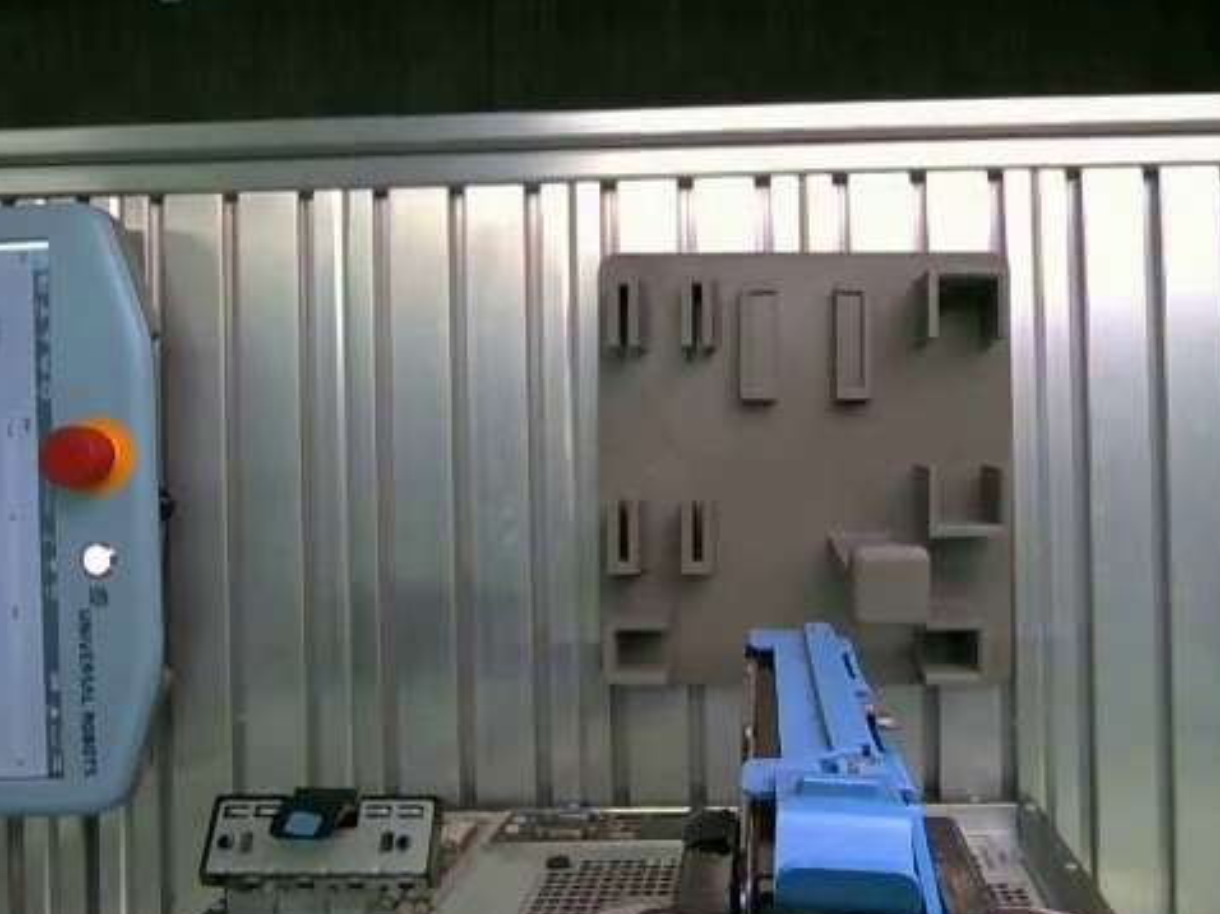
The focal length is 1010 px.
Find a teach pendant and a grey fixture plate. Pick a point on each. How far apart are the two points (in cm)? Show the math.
Teach pendant: pixel (37, 522), depth ≈ 48.1 cm
Grey fixture plate: pixel (805, 468), depth ≈ 50.5 cm
Difference across the image ≈ 37.2 cm
Depth difference = 50.5 − 48.1 = 2.4 cm
Total distance = √(difference across the image² + depth difference²) = √(37.2² + 2.4²) = 37.3 cm
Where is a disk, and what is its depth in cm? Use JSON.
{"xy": [828, 790], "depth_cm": 13.5}
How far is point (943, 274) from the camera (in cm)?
47.2
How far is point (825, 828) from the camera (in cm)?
12.2
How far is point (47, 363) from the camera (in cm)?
48.1
